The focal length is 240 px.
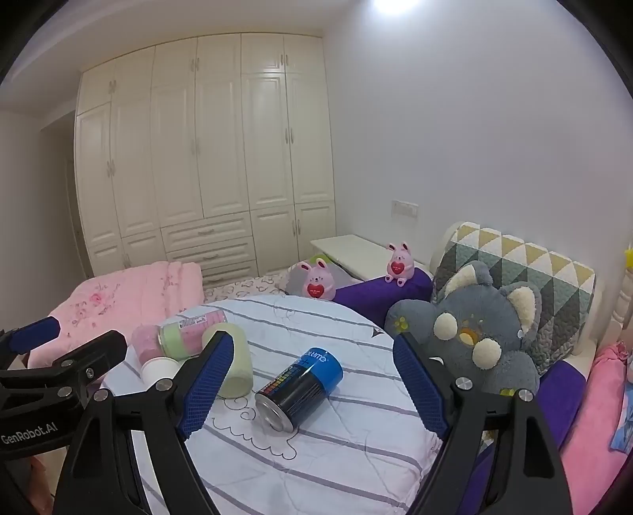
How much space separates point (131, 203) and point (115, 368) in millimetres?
1791

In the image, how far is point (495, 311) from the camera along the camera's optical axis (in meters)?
0.566

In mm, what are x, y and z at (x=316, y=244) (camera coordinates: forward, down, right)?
(1805, -200, 30)

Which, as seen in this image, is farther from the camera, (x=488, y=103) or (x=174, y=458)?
(x=488, y=103)

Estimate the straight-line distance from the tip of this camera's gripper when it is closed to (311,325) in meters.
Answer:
0.349

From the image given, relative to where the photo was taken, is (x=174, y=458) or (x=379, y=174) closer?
(x=174, y=458)

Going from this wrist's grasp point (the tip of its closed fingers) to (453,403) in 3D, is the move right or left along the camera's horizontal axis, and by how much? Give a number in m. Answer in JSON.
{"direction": "right", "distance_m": 0.047}

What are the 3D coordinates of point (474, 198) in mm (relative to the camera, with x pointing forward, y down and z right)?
(883, -326, 726)

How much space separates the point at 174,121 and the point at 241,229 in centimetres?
112.0

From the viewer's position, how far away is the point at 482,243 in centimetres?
76.4

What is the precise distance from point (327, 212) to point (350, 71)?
1.303 metres

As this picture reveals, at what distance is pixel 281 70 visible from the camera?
1.594 metres

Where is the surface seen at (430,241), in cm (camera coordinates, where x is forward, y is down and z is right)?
(122.1, -16.3, 64.7)

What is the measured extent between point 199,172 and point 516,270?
207.8 cm

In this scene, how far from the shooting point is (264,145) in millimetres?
1811

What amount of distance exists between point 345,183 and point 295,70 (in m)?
1.182

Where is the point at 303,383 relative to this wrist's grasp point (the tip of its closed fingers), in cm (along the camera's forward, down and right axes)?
(13.9, 9.6, -1.2)

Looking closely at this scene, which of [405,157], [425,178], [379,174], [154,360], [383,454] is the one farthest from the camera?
[379,174]

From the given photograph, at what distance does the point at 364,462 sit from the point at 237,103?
221.5 cm

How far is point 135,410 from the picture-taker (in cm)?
5.6

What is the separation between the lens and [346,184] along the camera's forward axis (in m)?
1.949

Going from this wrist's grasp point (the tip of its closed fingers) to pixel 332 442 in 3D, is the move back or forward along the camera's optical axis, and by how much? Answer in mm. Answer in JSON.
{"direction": "forward", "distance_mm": 108}

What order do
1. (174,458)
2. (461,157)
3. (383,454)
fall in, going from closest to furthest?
(174,458) < (383,454) < (461,157)

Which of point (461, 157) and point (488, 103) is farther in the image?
point (461, 157)

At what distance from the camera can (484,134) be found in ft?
2.371

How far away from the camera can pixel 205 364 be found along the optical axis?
85mm

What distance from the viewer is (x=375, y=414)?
268 millimetres
